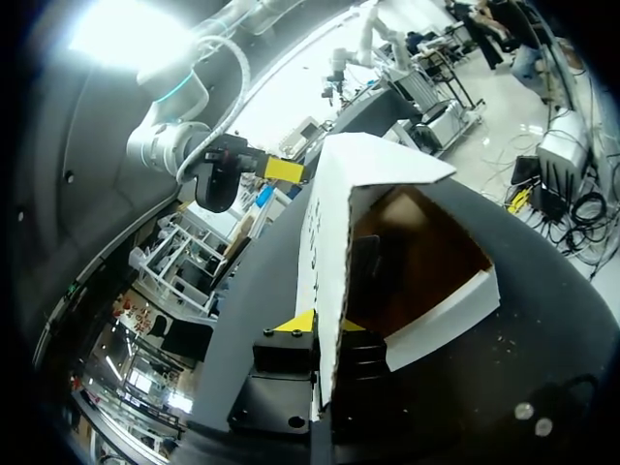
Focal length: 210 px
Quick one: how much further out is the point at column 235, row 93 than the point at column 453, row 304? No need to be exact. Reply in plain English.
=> The depth of the point at column 235, row 93 exceeds that of the point at column 453, row 304 by 3.23 m.
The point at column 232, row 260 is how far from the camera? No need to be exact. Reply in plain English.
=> The point at column 232, row 260 appears at a camera distance of 1.50 m.
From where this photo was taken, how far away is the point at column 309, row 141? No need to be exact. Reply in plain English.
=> The depth of the point at column 309, row 141 is 3.99 m.
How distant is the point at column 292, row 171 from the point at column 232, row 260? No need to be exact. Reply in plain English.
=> The distance of the point at column 232, row 260 from the point at column 292, row 171 is about 1.46 m.
